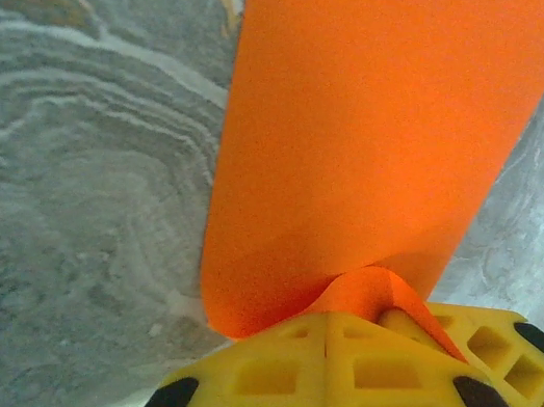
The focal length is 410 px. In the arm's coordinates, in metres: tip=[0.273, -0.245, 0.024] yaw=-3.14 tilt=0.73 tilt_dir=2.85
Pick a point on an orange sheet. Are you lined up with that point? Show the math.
Orange sheet: pixel (400, 54)
Where the gripper would land if lowered straight down: (304, 316)
Gap right in the image ≈ 0.025 m
Gap up in the image ≈ 0.057 m
Image right, in the arm's axes = (cos(yaw), sin(yaw)) = (cos(-3.14), sin(-3.14)) = (-1.000, -0.002)
Image up, in the arm's axes = (-sin(yaw), cos(yaw)) = (0.002, -1.000)
Move = gap right * image right + gap up * image up = 0.025 * (-1.000, -0.002) + 0.057 * (0.002, -1.000) = (-0.025, -0.057) m
New position = tip + move = (0.273, -0.245) + (-0.025, -0.057) = (0.248, -0.302) m
Length of the move = sqrt((-0.025)^2 + (-0.057)^2) = 0.062 m
Lined up (within 0.02 m)? 0.062 >= 0.02, so no
